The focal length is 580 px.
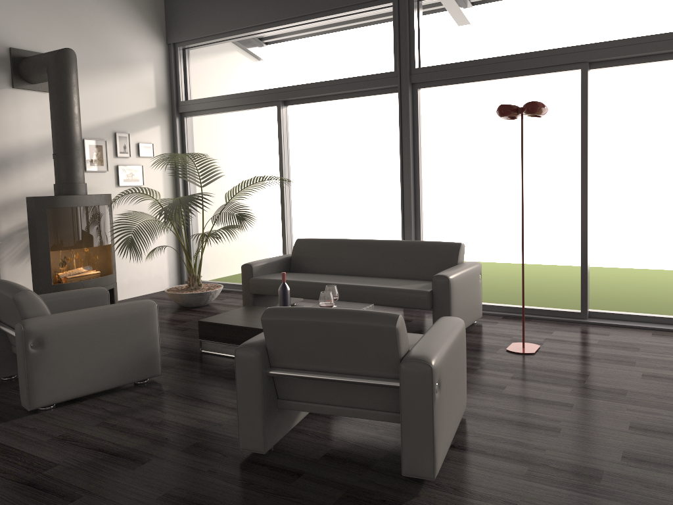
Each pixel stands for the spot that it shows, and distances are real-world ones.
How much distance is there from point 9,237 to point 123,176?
4.83ft

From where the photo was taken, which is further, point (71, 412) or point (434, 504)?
point (71, 412)

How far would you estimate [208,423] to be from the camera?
10.3 ft

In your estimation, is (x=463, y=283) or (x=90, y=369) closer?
(x=90, y=369)

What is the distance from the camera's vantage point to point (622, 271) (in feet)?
24.9

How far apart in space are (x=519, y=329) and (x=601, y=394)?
153 centimetres

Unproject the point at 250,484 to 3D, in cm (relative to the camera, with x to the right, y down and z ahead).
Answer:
(-37, 109, 249)

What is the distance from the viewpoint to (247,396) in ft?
8.83

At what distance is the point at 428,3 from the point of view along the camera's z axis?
725cm

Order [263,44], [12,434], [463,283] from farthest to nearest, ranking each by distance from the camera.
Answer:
[263,44], [463,283], [12,434]

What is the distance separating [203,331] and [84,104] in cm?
330

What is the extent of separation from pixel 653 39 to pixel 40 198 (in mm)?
5358

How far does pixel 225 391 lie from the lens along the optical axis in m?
3.63

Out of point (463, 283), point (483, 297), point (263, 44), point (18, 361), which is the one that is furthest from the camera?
point (263, 44)

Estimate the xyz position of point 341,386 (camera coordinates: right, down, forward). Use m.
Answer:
(0.02, 0.71, 2.63)

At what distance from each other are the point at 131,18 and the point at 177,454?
221 inches

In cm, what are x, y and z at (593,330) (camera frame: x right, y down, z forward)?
(211, 82, 478)

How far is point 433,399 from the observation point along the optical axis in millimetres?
2382

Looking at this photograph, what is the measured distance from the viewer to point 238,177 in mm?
8472

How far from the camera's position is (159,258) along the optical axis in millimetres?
7238

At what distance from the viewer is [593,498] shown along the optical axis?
230 centimetres

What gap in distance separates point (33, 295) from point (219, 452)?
61.1 inches
